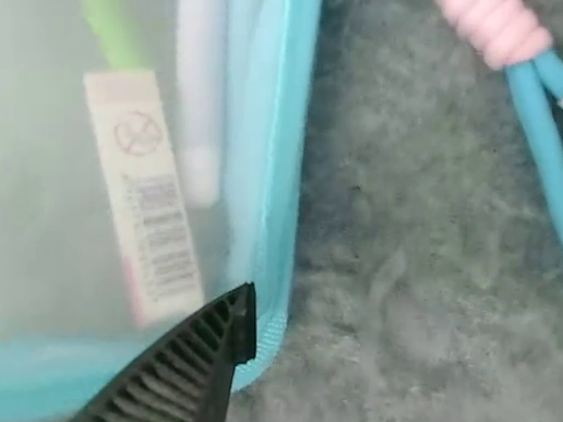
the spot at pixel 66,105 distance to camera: 5.6 in.
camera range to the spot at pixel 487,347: 5.5 in.
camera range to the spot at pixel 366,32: 5.4 in.
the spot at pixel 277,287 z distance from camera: 5.6 in.
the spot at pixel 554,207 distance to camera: 5.1 in.
